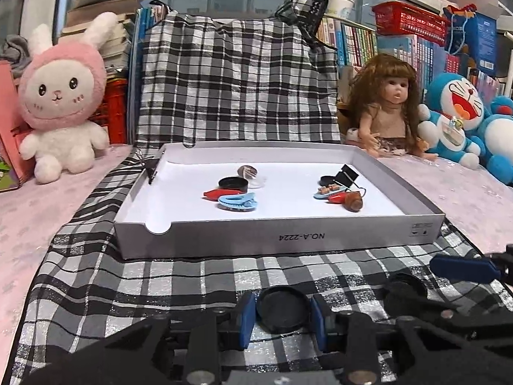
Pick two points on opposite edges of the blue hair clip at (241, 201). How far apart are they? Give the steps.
Actual span ~ 3.8 cm
Edges: (218, 201), (256, 201)
Span in pixels = 256 - 218 = 38 px
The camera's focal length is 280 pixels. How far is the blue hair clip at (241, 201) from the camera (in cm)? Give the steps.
Distance from the camera = focal length * actual span / span in pixels = 280 * 3.8 / 38 = 28.0 cm
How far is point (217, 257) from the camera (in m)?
0.213
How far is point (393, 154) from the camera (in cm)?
53.2
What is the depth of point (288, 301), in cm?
17.0
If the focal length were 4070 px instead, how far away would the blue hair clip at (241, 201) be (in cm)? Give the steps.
Distance from the camera = focal length * actual span / span in pixels = 4070 * 3.8 / 38 = 407.0 cm
